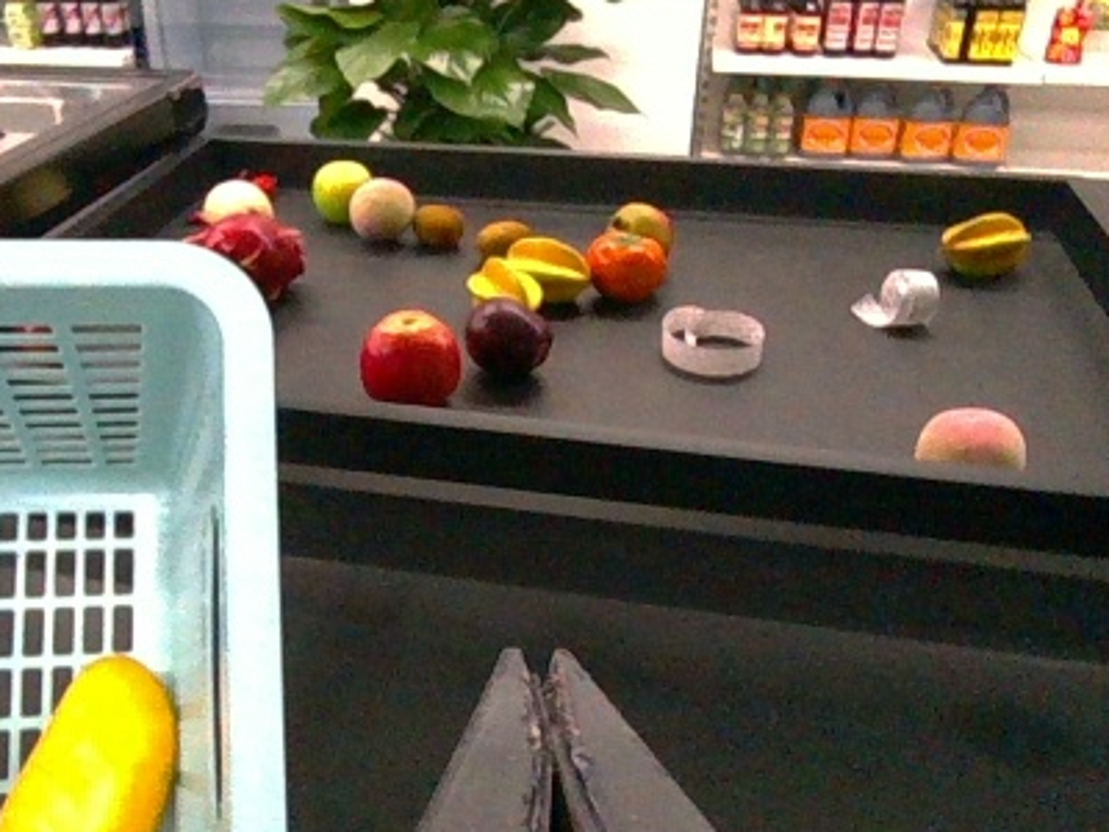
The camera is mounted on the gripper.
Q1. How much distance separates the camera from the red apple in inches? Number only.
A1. 39.4

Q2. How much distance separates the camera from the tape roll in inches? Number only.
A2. 43.8

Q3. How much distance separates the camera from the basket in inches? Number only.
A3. 14.1

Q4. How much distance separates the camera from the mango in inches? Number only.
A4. 17.8

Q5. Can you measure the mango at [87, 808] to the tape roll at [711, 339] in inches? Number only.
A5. 32.5

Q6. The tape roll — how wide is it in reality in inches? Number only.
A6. 3.9

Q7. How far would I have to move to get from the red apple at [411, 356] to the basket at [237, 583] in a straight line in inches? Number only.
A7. 25.8

